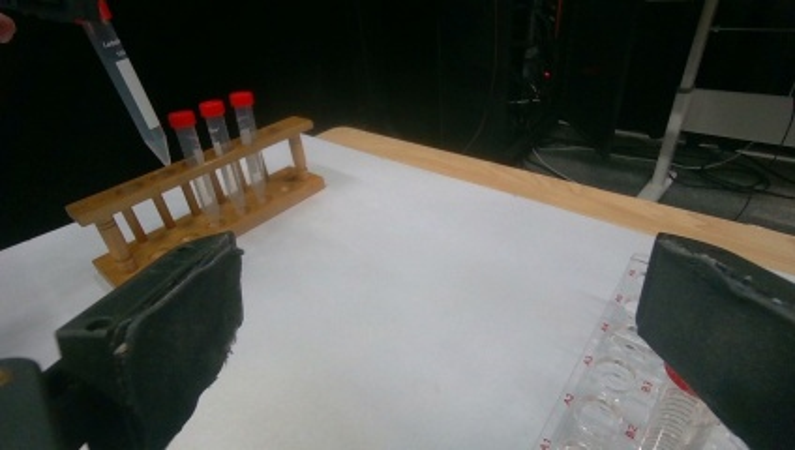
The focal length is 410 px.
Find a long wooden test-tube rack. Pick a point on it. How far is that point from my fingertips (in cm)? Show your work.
Where the fingertips would meet: at (429, 248), depth ≈ 11.2 cm
Long wooden test-tube rack: at (293, 182), depth ≈ 48.6 cm
Ahead = object depth - fingertip depth = 48.6 - 11.2 = 37.4 cm
Right of the fingertips ≈ -13.2 cm
Down from the fingertips ≈ -5.6 cm
Straight-line distance = √(ahead² + right² + down²) = √(37.4² + (-13.2)² + (-5.6)²) = 40.1 cm
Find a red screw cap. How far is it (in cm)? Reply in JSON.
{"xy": [240, 98], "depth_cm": 39.5}
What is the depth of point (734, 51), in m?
1.483
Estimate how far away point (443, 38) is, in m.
1.471
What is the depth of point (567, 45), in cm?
190.3
